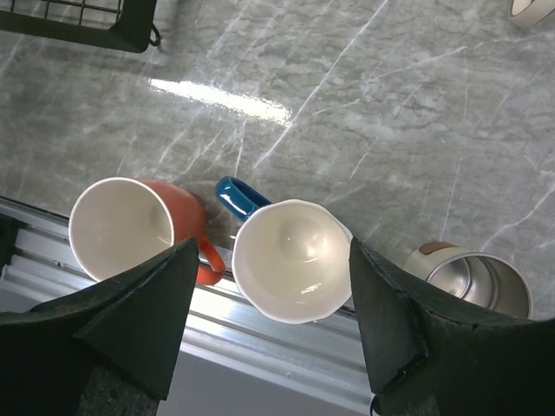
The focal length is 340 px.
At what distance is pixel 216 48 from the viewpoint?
333 mm

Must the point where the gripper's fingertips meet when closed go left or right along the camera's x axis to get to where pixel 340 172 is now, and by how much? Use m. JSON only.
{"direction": "right", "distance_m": 0.059}

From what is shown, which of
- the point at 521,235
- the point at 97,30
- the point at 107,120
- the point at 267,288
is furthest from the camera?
the point at 107,120

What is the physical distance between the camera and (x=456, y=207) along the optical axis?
319 mm

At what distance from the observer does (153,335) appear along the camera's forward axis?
10.1cm

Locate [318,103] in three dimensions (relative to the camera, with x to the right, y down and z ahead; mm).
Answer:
(33, -98, 326)

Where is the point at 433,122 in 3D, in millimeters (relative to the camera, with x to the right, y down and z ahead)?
(139, -78, 316)

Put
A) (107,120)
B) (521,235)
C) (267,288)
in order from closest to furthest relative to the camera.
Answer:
(267,288), (521,235), (107,120)

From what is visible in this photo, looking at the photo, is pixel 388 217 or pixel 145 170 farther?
pixel 145 170

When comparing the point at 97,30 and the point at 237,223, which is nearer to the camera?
the point at 97,30

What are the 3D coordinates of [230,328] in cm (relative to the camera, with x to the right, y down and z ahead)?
(-5.5, 12.5, 34.7)

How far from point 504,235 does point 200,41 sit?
1.134ft

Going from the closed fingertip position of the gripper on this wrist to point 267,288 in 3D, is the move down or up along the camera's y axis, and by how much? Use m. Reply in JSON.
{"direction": "down", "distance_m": 0.040}

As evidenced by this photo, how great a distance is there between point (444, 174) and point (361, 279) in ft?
0.771

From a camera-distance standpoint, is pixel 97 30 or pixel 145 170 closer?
pixel 97 30

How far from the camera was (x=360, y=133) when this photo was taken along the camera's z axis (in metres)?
0.324

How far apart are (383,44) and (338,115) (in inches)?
3.04

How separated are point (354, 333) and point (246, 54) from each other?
0.292 meters

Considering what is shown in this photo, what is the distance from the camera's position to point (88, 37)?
294mm

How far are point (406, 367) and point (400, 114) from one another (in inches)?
11.13

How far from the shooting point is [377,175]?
12.78 inches

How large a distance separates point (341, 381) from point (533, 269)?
0.212 meters

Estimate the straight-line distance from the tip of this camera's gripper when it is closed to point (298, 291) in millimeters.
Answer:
117

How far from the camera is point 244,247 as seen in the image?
236 mm

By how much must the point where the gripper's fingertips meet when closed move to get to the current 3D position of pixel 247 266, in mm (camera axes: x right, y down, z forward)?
(-20, 24, 90)

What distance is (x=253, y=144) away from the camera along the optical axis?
1.099 ft

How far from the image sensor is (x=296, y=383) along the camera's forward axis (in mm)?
343
